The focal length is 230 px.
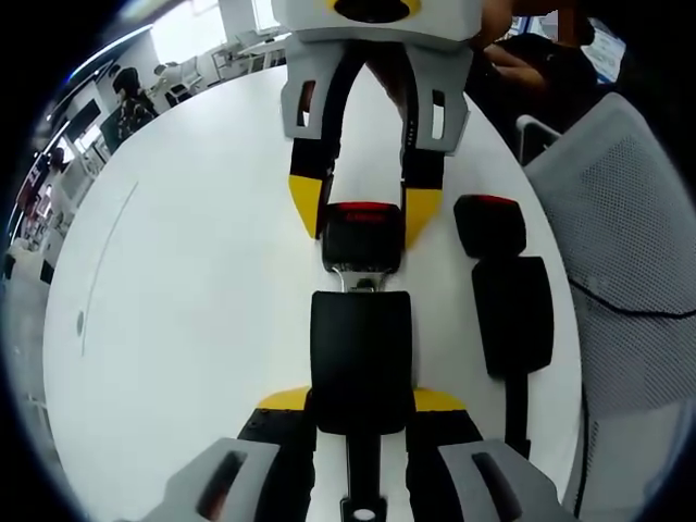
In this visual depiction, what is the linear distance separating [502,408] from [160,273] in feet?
0.967

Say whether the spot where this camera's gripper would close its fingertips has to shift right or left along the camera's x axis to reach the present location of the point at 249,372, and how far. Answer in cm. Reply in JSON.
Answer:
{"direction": "left", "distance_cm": 7.2}

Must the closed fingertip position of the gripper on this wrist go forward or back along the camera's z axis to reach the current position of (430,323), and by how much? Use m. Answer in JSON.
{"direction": "forward", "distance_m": 0.021}

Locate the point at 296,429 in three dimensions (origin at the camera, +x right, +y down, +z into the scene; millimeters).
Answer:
(-22, 53, 66)

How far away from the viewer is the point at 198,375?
0.403 ft

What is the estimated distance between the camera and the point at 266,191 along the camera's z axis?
7.13 inches

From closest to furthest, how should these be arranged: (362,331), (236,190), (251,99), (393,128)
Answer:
(362,331), (236,190), (393,128), (251,99)

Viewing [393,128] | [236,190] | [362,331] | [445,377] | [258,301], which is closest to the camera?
[362,331]

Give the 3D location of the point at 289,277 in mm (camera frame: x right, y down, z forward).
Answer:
(-46, 1, 149)

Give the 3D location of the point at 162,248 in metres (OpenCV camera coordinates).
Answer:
(-0.192, -0.027, 0.164)

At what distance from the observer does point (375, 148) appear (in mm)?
200

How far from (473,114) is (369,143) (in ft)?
0.634

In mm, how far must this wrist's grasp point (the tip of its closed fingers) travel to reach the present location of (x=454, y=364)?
57

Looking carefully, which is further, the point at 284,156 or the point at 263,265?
the point at 284,156

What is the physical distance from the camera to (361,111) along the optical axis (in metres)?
0.234

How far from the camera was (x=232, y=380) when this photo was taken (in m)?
0.123

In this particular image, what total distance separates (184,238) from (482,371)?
0.859ft

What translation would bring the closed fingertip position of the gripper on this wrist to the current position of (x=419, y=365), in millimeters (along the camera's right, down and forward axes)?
(33, -5, 11)

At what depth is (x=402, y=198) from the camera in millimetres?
127

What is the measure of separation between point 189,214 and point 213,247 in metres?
0.063

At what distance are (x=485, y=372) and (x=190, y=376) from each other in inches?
7.97

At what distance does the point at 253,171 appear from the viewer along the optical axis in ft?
0.635

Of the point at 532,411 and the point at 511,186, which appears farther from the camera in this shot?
the point at 511,186

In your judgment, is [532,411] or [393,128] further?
[393,128]

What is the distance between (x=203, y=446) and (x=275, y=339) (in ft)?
0.345

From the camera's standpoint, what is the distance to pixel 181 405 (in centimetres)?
11.3

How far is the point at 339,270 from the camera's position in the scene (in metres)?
0.142
